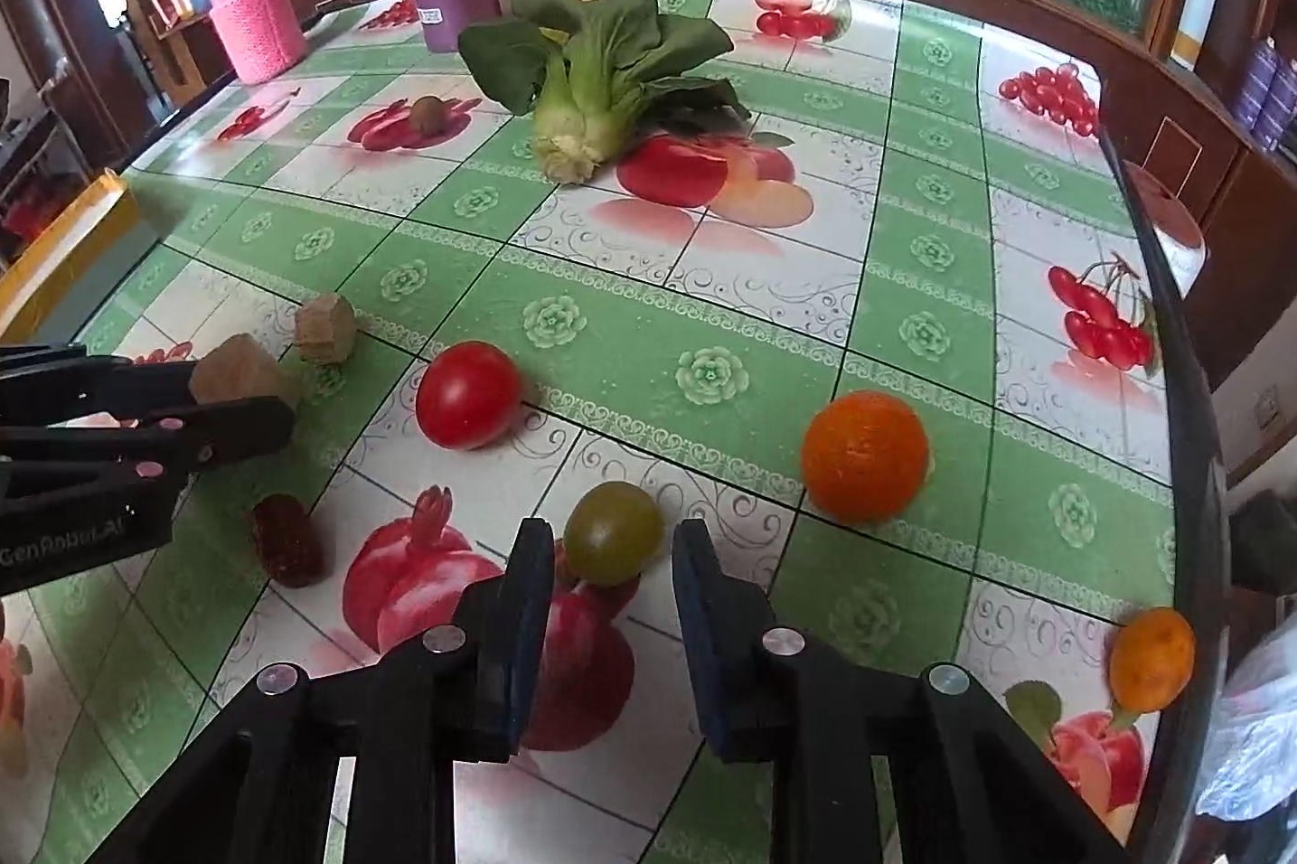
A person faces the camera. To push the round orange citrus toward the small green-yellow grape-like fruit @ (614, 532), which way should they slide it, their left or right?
right
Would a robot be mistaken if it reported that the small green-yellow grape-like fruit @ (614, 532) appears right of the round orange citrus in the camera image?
yes
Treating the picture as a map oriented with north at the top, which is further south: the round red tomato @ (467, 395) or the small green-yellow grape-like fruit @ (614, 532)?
the small green-yellow grape-like fruit
